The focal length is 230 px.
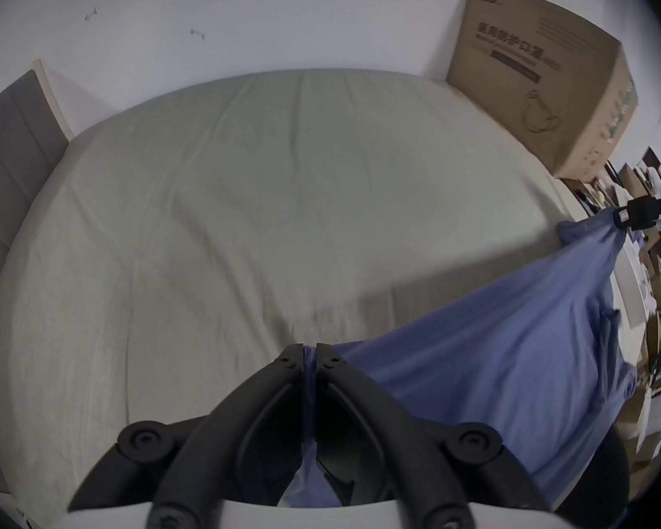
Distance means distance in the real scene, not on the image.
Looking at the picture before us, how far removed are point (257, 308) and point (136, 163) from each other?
36.8 cm

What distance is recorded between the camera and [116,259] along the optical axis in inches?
8.13

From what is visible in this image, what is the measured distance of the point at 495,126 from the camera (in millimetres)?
511

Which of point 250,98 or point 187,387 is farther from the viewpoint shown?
point 250,98

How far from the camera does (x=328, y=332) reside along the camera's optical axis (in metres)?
0.203

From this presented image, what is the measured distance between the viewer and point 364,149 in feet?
1.102

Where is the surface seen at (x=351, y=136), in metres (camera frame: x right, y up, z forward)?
(0.039, 0.214, 0.352)

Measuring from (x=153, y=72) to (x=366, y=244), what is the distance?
2.736 feet

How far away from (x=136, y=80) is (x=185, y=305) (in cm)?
80.6

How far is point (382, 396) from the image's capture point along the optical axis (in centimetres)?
6.9

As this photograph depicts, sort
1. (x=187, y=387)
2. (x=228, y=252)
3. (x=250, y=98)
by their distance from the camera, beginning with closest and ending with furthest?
(x=187, y=387)
(x=228, y=252)
(x=250, y=98)

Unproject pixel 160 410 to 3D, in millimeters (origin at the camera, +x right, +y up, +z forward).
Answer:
(-150, -139, 147)

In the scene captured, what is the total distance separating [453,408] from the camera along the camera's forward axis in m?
0.169

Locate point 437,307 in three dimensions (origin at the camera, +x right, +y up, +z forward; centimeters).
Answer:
(11.0, -4.5, 22.2)

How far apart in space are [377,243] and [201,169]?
0.886ft

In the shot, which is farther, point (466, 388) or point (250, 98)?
point (250, 98)

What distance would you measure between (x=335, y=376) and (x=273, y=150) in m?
0.333

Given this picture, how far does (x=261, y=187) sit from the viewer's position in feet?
0.908

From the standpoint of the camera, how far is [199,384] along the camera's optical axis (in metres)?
0.166

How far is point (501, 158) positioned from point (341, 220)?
44.4cm

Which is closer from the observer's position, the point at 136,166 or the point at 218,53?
the point at 136,166

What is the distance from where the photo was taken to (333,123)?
371 millimetres

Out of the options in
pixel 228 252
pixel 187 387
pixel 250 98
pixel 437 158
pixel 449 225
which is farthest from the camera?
pixel 250 98
